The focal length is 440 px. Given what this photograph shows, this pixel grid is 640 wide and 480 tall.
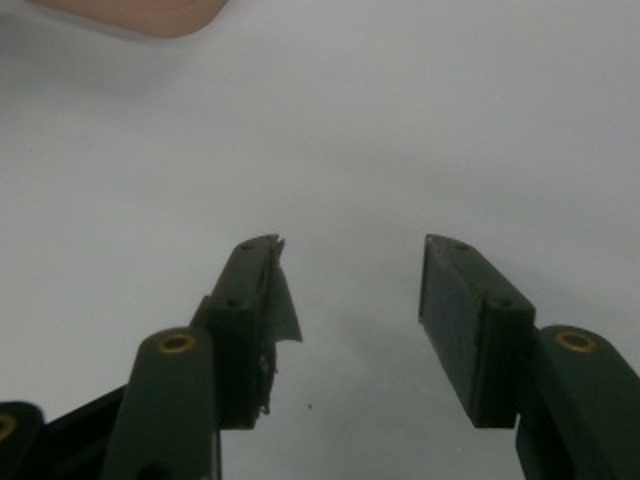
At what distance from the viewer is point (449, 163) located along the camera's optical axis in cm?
16.8

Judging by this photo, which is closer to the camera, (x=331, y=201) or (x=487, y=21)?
(x=331, y=201)

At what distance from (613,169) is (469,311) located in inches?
4.99

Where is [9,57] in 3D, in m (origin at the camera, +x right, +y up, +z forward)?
(-0.151, 0.089, 0.206)

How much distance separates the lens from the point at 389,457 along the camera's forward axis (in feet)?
0.41

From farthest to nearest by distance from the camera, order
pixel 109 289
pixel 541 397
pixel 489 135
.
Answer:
pixel 489 135 → pixel 109 289 → pixel 541 397

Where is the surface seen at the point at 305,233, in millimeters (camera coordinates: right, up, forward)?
(-5, 3, 158)

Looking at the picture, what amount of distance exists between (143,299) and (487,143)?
14.2 cm

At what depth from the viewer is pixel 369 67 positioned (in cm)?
19.2

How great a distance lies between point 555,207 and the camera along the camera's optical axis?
0.16m

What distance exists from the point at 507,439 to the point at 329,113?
13.4 centimetres

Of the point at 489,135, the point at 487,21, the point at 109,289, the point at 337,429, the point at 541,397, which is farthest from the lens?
the point at 487,21

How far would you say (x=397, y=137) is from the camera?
0.17 meters

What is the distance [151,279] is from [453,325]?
11.0 centimetres

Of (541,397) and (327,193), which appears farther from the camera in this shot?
(327,193)

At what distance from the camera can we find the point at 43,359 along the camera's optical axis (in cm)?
14.1

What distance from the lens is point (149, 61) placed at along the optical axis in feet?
0.66

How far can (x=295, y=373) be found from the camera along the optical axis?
0.14 m

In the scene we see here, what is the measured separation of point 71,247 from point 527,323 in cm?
15.5

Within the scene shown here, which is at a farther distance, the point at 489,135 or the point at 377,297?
the point at 489,135

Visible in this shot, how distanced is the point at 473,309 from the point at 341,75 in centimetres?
14.5

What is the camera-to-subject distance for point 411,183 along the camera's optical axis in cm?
16.5

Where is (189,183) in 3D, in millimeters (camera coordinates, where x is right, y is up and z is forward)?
(-51, 22, 170)
